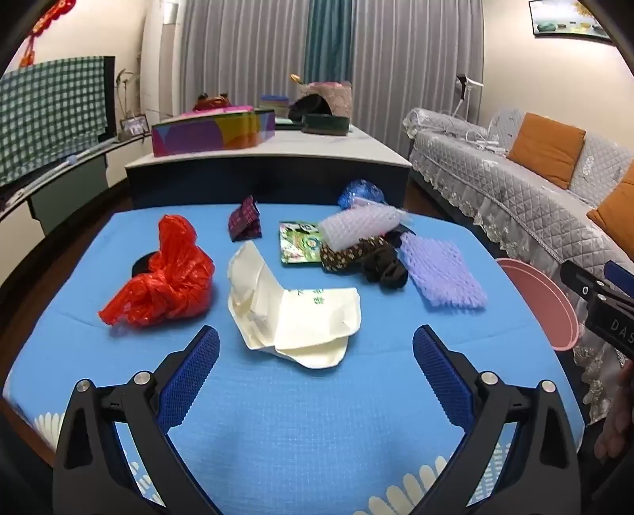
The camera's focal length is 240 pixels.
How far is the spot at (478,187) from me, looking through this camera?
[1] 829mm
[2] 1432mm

[1] 829mm

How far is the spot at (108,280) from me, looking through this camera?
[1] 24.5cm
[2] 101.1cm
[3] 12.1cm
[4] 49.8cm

[1] 24.5cm

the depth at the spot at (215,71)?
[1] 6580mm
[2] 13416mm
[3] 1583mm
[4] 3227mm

[3] 1583mm

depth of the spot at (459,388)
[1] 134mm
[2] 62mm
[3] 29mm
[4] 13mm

[2] 62mm

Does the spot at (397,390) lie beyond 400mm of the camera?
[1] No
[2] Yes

[1] No

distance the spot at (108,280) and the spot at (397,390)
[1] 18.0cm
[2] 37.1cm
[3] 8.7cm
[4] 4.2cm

[2] 37.1cm

